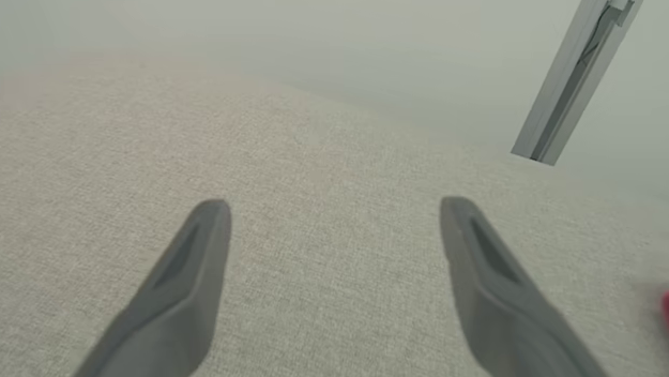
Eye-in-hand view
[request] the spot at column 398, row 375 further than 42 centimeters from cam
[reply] No.
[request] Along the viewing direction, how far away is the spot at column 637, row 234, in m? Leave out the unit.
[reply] 0.385
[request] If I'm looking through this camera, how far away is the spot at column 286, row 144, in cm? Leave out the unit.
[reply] 38.4
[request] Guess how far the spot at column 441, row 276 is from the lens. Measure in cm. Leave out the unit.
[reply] 29.0
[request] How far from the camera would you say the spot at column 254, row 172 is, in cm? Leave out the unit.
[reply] 33.8
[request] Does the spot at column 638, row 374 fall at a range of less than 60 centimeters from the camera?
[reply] Yes.
